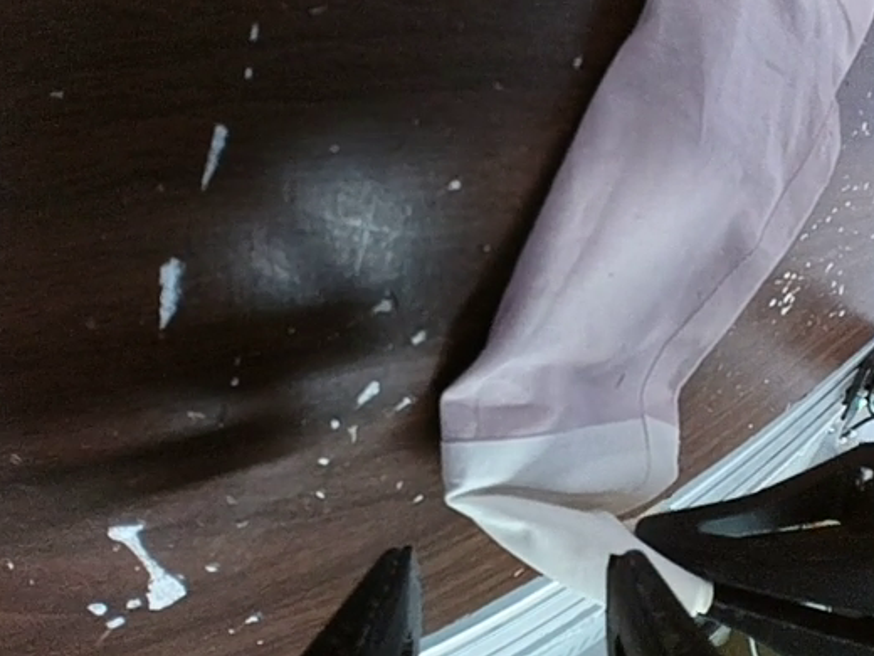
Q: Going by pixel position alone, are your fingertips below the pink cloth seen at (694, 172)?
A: yes
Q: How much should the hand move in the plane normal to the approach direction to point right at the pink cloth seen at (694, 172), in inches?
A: 1.7 inches to the right; 2.2 inches up
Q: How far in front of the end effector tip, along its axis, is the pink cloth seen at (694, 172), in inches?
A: around 2.6 inches
